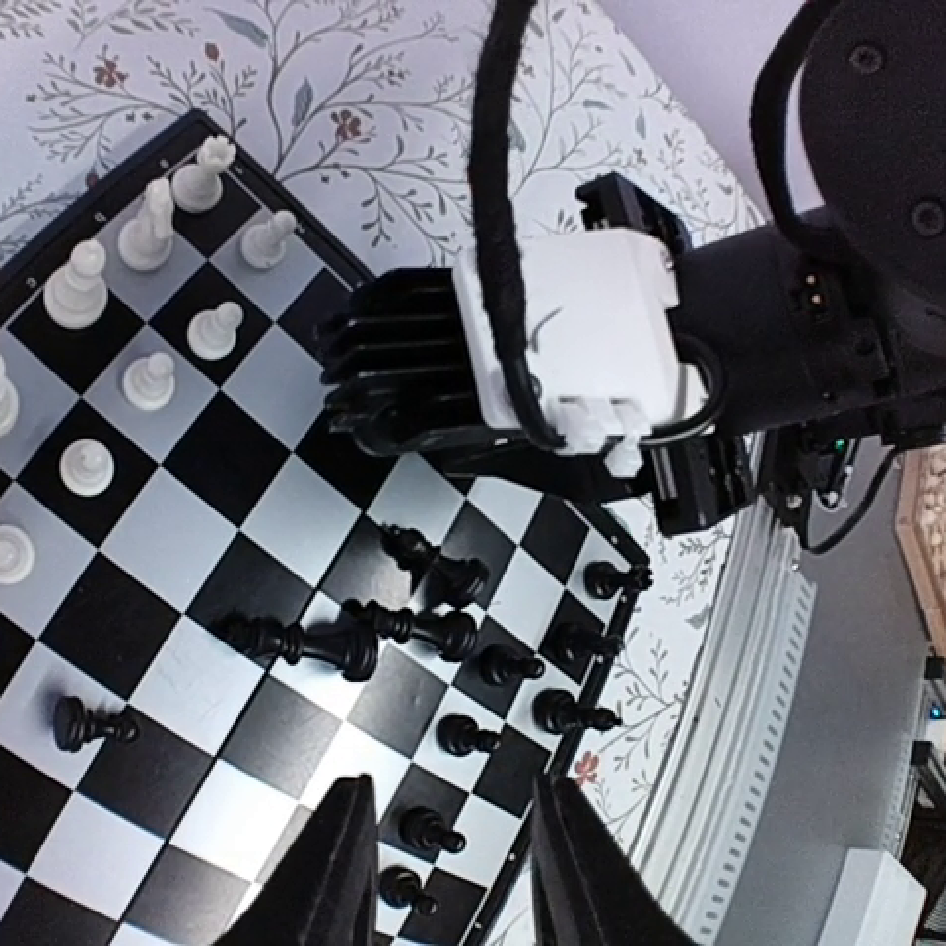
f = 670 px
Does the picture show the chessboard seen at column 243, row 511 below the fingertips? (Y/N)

N

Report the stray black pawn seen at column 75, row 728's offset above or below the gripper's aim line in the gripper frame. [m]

0.038 m down

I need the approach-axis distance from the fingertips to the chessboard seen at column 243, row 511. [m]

Approximately 0.112 m

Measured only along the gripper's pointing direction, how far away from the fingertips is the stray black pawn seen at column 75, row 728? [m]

Approximately 0.040 m

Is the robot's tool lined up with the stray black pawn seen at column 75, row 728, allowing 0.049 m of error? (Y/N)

N

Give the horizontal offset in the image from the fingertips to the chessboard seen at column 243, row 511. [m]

0.066 m to the left

